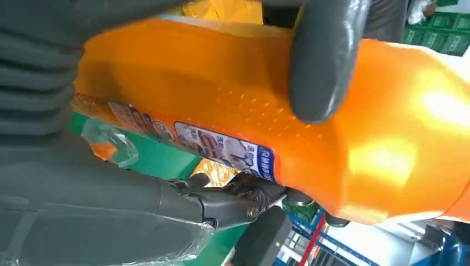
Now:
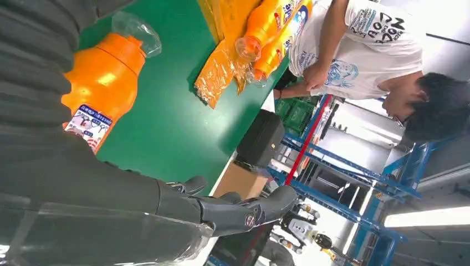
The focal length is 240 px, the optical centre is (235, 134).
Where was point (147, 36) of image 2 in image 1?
[120, 142]
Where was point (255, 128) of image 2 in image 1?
[258, 223]
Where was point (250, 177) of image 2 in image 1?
out of view
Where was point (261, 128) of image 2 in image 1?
[265, 224]
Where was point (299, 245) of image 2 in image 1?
out of view
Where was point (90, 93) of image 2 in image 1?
hidden
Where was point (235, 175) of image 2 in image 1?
out of view
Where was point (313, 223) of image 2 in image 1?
out of view
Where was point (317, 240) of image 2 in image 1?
out of view
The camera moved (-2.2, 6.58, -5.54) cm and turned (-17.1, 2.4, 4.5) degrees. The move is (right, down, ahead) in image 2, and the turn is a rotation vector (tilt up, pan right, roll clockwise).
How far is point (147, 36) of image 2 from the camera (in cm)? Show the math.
Same point in image 1: (120, 142)
Lens distortion: small
Corrected for the turn = (120, 142) rotated by (17.1, -2.4, -4.5) degrees = (102, 78)
Shift in x = 102 − 147 = -45 px
Pixels from centre = 102 − 235 = -133 px
Depth = (focal length × move right − pixels from centre × move ahead) ÷ shift = (240 × (-2.2) − (-133) × (-5.54)) ÷ (-45) = (-528 − 736.82) ÷ (-45) = -1264.82 ÷ (-45) = 28.1 cm
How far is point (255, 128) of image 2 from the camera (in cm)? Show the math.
Same point in image 1: (258, 223)
Lens distortion: small
Corrected for the turn = (258, 223) rotated by (17.1, -2.4, -4.5) degrees = (251, 146)
Shift in y = 146 − 128 = 18 px
Pixels from centre = 146 − 134 = 12 px
Depth = (focal length × move down − pixels from centre × move ahead) ÷ shift = (240 × 6.58 − 12 × (-5.54)) ÷ 18 = (1579.2 − (-66.48)) ÷ 18 = 1645.68 ÷ 18 = 91.4 cm
